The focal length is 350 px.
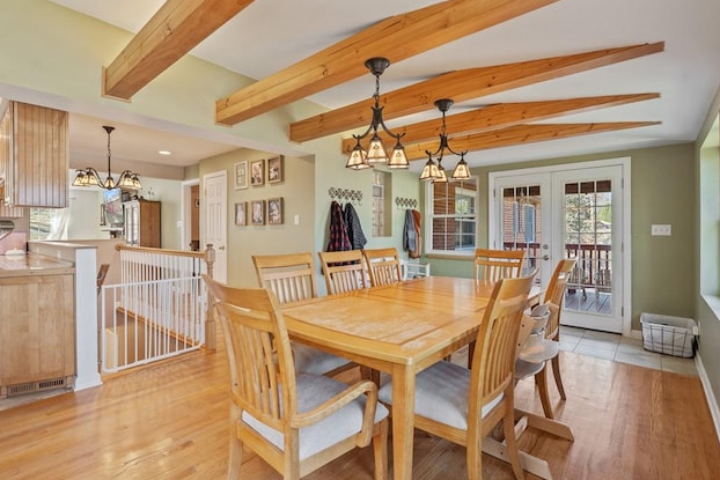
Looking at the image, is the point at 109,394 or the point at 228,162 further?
the point at 228,162

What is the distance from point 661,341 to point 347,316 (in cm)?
344

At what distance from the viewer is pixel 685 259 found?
3.71m

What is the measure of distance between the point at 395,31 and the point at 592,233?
145 inches

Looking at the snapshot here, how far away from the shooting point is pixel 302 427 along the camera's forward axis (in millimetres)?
1213

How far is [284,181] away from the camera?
4.30 metres

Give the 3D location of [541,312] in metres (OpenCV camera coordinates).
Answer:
(0.94, 0.38, 1.84)

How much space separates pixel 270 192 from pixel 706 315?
438 cm

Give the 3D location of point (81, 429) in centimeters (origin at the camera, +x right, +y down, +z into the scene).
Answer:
(-160, 109, 205)

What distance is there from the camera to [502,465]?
5.84 feet

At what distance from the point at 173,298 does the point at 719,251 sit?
5.00 metres

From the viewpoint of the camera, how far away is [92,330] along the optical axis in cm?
262

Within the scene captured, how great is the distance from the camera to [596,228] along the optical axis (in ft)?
14.0

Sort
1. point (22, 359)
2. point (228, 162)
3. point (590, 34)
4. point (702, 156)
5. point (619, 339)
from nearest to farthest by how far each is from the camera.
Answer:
point (590, 34) < point (22, 359) < point (702, 156) < point (619, 339) < point (228, 162)

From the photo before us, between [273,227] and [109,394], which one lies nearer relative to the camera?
[109,394]

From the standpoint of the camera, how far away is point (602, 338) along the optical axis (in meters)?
3.96

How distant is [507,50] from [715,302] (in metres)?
2.50

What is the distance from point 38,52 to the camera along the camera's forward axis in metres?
2.09

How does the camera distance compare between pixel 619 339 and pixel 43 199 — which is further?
pixel 619 339

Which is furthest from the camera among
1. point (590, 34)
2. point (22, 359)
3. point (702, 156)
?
point (702, 156)

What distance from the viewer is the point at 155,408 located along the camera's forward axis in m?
2.29

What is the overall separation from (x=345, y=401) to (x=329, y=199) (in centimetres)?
294

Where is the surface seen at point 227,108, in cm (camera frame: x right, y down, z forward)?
(-106, -105, 284)
